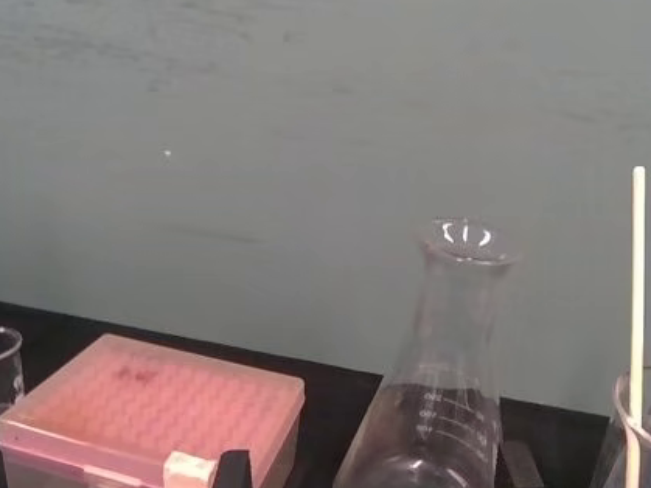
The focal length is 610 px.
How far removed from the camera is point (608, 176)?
1.929ft

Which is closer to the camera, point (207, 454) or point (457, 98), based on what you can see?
point (207, 454)

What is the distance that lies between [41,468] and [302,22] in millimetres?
472

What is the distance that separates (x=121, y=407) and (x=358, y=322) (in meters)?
0.44

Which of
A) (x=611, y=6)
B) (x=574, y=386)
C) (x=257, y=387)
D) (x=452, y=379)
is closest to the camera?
(x=452, y=379)

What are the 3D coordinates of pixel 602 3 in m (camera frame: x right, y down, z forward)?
(0.246, -0.214, 0.538)

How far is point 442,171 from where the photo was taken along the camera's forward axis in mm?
622

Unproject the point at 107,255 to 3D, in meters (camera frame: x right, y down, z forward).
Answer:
(-0.263, 0.014, 0.746)

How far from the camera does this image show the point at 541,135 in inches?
23.18

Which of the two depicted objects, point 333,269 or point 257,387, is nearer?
point 257,387

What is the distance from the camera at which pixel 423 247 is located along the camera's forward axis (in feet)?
0.80

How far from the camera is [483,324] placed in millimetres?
244

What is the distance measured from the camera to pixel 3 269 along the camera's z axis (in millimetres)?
789

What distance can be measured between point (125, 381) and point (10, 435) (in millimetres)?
55

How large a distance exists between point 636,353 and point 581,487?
11.2 cm

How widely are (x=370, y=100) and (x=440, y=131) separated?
0.08 meters

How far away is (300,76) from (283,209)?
0.14 meters

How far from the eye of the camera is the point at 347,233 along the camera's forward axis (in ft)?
2.19

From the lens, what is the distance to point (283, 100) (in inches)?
24.85

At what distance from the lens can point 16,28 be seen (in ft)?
2.19

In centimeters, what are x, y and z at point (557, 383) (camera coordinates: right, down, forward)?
(26.0, 15.6, 67.8)

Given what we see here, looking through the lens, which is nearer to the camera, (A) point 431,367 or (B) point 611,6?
(A) point 431,367

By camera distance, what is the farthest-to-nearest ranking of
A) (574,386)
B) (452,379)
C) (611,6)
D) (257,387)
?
(574,386), (611,6), (257,387), (452,379)
